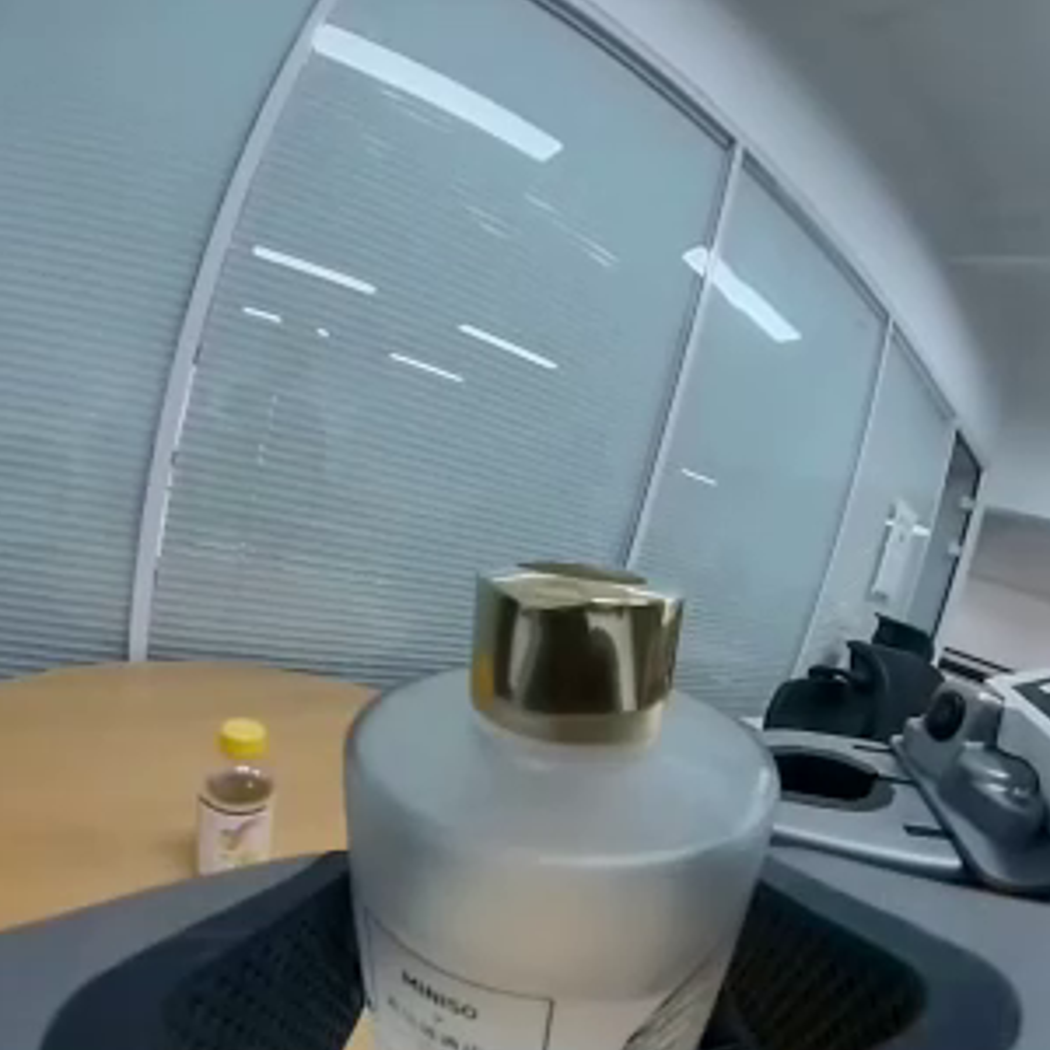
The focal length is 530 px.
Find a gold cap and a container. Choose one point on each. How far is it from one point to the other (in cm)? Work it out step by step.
Gold cap: pixel (568, 645), depth ≈ 5.8 cm
Container: pixel (554, 820), depth ≈ 5.6 cm
Gap across the image ≈ 2.0 cm
Depth gap = 5.8 − 5.6 = 0.2 cm
Straight-line distance = √(gap across the image² + depth gap²) = √(2.0² + 0.2²) = 2.0 cm
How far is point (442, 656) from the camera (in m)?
1.18
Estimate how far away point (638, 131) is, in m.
1.05
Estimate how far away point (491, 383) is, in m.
1.07
